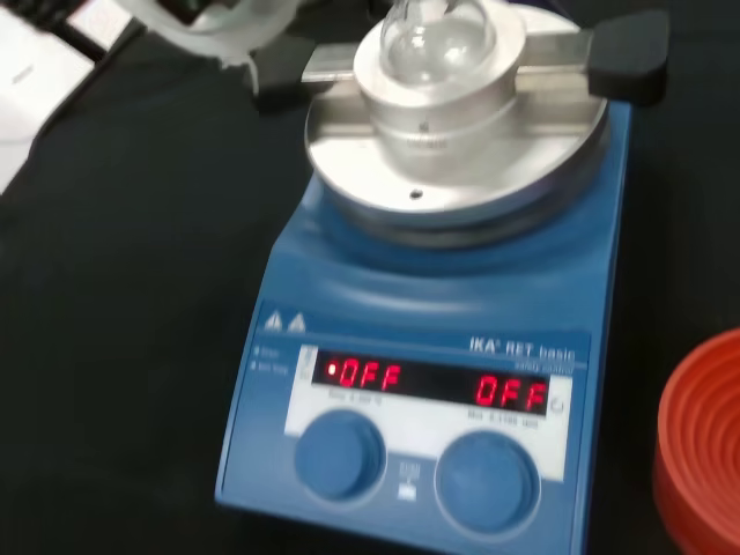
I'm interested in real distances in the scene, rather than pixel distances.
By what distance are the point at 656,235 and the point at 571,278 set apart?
0.095 m

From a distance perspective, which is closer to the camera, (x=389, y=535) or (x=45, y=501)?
(x=389, y=535)

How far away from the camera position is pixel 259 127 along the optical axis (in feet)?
1.663

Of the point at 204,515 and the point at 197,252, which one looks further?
the point at 197,252

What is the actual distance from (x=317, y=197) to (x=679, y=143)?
207 mm

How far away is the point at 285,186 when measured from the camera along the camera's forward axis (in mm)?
463

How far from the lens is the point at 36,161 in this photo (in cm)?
55.1

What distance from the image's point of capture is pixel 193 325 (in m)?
0.411

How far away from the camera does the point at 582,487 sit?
0.267m

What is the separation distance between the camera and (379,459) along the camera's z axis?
11.60 inches

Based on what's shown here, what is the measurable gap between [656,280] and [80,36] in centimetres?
60.8

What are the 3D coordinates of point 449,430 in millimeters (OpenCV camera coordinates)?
(31, 63, 290)

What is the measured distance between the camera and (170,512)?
34.4 centimetres

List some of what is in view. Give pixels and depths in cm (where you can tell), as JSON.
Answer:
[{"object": "blue heater", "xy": [438, 312], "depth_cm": 31.0}, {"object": "red ribbed ring stand", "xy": [707, 450]}, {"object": "small clear flask", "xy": [438, 35]}]

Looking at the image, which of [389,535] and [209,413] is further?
[209,413]

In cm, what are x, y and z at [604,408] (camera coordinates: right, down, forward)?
(10.4, 5.9, 32.1)

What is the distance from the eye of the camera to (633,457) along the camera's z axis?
1.003 feet

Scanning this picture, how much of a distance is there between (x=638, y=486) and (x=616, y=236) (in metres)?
0.106
